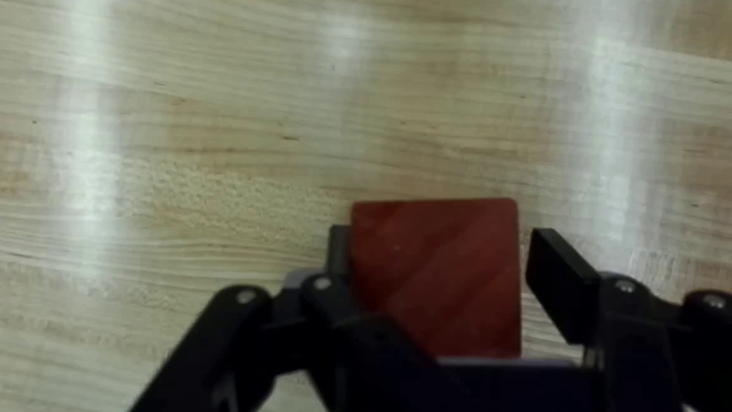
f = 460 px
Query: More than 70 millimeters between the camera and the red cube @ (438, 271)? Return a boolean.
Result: true
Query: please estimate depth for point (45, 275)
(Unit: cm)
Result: 18.7 centimeters, roughly.
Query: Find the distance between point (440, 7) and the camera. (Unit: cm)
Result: The camera is 18.6 centimeters from point (440, 7).
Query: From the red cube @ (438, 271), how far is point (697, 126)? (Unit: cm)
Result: Estimated: 13.3 centimeters.
